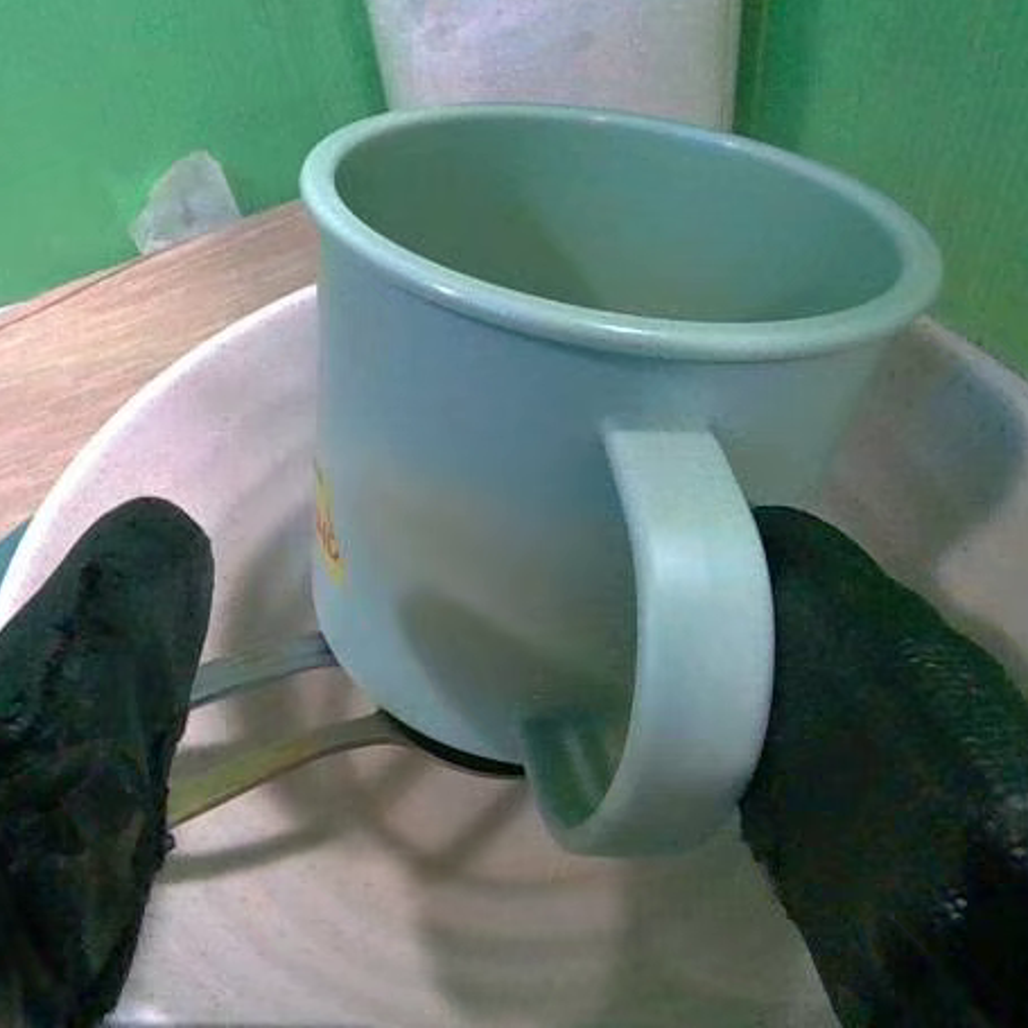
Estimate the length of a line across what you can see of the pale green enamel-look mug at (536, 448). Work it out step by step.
Real size ~ 10.2 cm
Edges: (427, 733), (661, 123)
Size in pixels = sqrt((661 - 427)**2 + (733 - 123)**2) = 653 px
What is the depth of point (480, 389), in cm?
10.0
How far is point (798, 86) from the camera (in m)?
0.253
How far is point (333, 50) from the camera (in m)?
0.323
